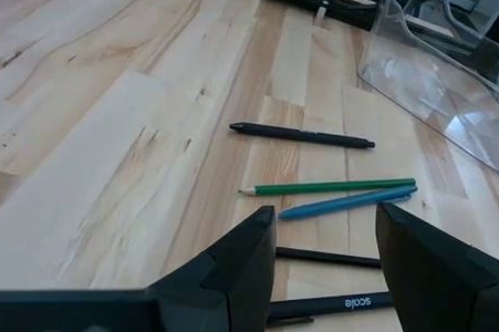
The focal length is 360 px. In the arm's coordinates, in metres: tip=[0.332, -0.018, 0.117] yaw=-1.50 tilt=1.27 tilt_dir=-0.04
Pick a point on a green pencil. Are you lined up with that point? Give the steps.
Green pencil: pixel (328, 186)
Going straight down, the gripper lands: below the image
Gap right in the image ≈ 0.059 m
Gap up in the image ≈ 0.147 m
Image right, in the arm's axes = (cos(yaw), sin(yaw)) = (cos(-1.50), sin(-1.50)) = (0.071, -0.997)
Image up, in the arm's axes = (-sin(yaw), cos(yaw)) = (0.997, 0.071)
Move = gap right × image right + gap up × image up = 0.059 × (0.071, -0.997) + 0.147 × (0.997, 0.071) = (0.151, -0.048) m
New position = tip + move = (0.332, -0.018) + (0.151, -0.048) = (0.483, -0.066) m
Distance to move = √(0.151² + (-0.048)²) = 0.158 m
Lined up (within 0.02 m)? 0.158 ≥ 0.02, so no
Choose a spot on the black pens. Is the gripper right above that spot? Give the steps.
Black pens: pixel (328, 256)
Going straight down, the gripper lands: below the image
Gap right in the image ≈ 0.055 m
Gap up in the image ≈ 0.079 m
Image right, in the arm's axes = (cos(yaw), sin(yaw)) = (cos(-1.50), sin(-1.50)) = (0.071, -0.997)
Image up, in the arm's axes = (-sin(yaw), cos(yaw)) = (0.997, 0.071)
Move = gap right × image right + gap up × image up = 0.055 × (0.071, -0.997) + 0.079 × (0.997, 0.071) = (0.083, -0.049) m
New position = tip + move = (0.332, -0.018) + (0.083, -0.049) = (0.415, -0.067) m
Distance to move = √(0.083² + (-0.049)²) = 0.096 m
Lined up (within 0.02 m)? 0.096 ≥ 0.02, so no
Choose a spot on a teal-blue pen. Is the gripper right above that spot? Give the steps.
Teal-blue pen: pixel (343, 203)
Going straight down, the gripper lands: below the image
Gap right in the image ≈ 0.070 m
Gap up in the image ≈ 0.131 m
Image right, in the arm's axes = (cos(yaw), sin(yaw)) = (cos(-1.50), sin(-1.50)) = (0.071, -0.997)
Image up, in the arm's axes = (-sin(yaw), cos(yaw)) = (0.997, 0.071)
Move = gap right × image right + gap up × image up = 0.070 × (0.071, -0.997) + 0.131 × (0.997, 0.071) = (0.136, -0.060) m
New position = tip + move = (0.332, -0.018) + (0.136, -0.060) = (0.468, -0.078) m
Distance to move = √(0.136² + (-0.060)²) = 0.149 m
Lined up (within 0.02 m)? 0.149 ≥ 0.02, so no
